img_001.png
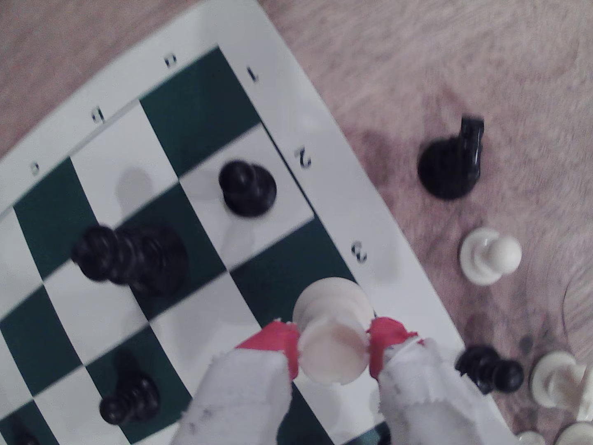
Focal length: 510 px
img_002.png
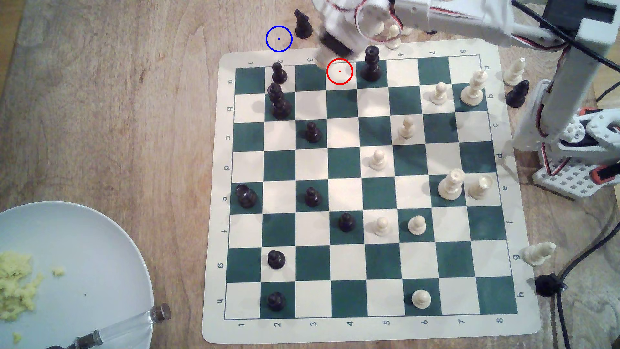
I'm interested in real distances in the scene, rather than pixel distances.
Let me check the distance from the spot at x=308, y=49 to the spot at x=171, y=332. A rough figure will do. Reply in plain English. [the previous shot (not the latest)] It comes to 12 centimetres.
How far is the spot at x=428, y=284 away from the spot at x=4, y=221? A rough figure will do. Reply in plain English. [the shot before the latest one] 18 centimetres
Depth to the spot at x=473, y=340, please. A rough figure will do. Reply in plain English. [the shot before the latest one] Somewhere near 18 centimetres.
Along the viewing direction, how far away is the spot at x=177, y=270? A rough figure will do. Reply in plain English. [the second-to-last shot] It's about 18 centimetres away.
